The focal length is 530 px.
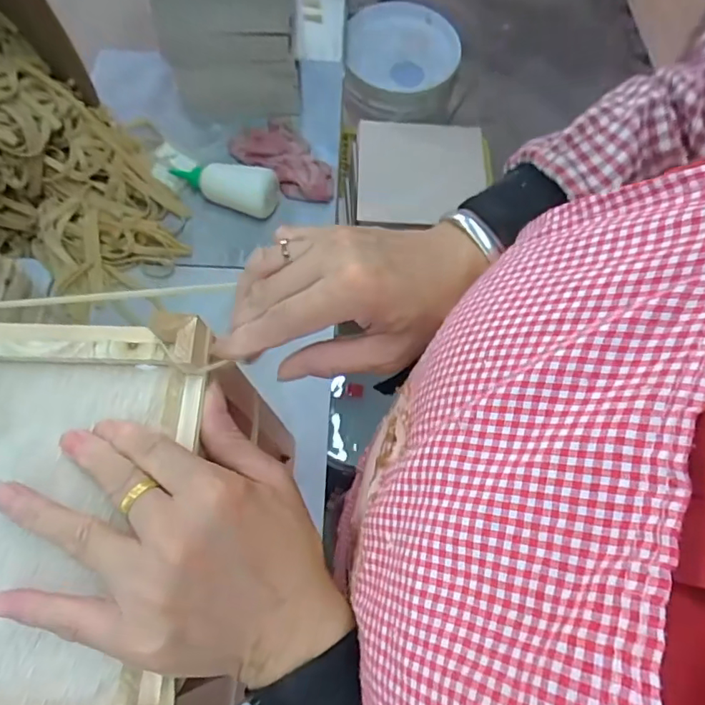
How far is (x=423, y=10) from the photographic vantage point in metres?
1.40

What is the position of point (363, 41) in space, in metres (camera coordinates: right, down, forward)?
(0.027, -0.770, 1.314)

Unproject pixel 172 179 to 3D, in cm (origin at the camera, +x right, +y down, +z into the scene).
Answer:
(-25.9, -24.9, 76.4)

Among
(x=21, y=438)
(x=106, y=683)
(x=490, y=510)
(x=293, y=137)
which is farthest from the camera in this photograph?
(x=293, y=137)

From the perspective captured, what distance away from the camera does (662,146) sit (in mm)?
286

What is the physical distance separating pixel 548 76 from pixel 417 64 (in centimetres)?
68.2

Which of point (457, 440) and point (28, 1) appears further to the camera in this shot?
point (28, 1)

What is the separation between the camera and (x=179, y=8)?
65.7 centimetres

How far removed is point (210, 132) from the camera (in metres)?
0.82

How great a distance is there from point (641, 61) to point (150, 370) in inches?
84.45

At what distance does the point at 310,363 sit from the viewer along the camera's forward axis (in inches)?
11.40

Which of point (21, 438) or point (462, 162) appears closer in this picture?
point (21, 438)

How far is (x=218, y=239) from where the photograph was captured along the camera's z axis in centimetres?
73.8

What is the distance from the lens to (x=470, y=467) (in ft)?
0.53

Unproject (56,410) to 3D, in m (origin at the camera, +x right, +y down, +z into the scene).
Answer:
(-0.162, 0.032, 0.290)

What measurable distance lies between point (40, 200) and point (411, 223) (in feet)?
1.70

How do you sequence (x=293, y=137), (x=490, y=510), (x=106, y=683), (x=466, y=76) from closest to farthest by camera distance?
(x=490, y=510) → (x=106, y=683) → (x=293, y=137) → (x=466, y=76)

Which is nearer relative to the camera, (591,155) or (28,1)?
(591,155)

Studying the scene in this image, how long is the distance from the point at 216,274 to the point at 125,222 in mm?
136

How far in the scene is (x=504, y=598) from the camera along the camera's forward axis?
13.9 centimetres

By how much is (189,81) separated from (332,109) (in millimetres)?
221

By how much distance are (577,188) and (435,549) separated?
21.5 centimetres

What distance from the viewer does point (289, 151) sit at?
0.78 metres
